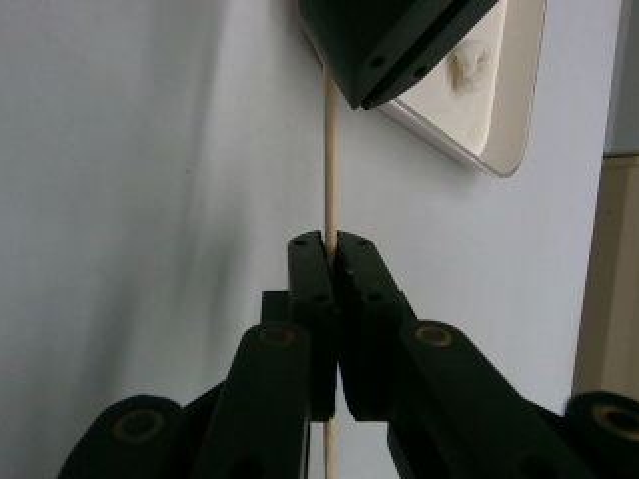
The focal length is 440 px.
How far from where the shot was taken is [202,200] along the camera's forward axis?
11.2 cm

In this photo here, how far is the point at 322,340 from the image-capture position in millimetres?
72

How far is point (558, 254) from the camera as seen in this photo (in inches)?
13.32

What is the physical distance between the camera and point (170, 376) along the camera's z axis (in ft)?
0.354

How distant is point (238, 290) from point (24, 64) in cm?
7.3

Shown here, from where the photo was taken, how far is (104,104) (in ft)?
0.302

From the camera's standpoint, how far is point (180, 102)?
0.346 feet

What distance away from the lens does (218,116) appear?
114 mm

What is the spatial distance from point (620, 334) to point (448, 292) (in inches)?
51.27

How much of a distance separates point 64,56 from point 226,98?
4.1cm

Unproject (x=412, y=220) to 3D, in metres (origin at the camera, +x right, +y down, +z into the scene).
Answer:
(0.039, -0.008, 0.187)

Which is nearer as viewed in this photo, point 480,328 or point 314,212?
point 314,212

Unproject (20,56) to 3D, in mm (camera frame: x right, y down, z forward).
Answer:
(-58, -36, 80)

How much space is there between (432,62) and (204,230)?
0.219 ft

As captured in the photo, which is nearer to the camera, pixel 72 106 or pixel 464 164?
pixel 72 106

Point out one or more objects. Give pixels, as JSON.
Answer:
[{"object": "stick", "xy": [330, 158]}]

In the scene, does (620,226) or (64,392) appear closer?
(64,392)

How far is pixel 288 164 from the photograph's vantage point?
13.3 cm
